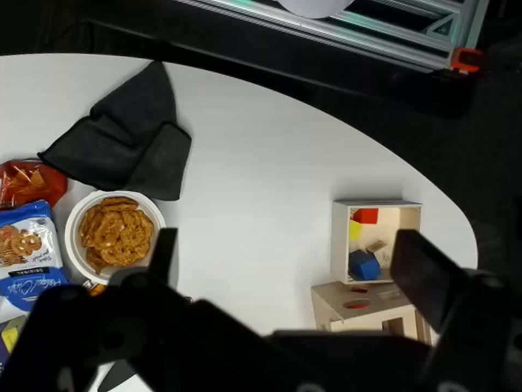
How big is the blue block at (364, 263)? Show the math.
Actual size ≈ 4.9 cm
Edge pixels: (364, 252), (364, 280)
Size in pixels = 280 - 252 = 28 px
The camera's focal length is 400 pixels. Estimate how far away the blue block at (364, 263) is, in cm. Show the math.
Depth = focal length × actual size / size in pixels = 400 × 4.9 / 28 = 70.0 cm
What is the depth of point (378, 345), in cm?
9.2
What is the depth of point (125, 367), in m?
0.709
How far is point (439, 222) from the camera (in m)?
0.729
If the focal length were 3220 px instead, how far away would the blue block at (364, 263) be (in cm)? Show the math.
Depth = focal length × actual size / size in pixels = 3220 × 4.9 / 28 = 563.5 cm
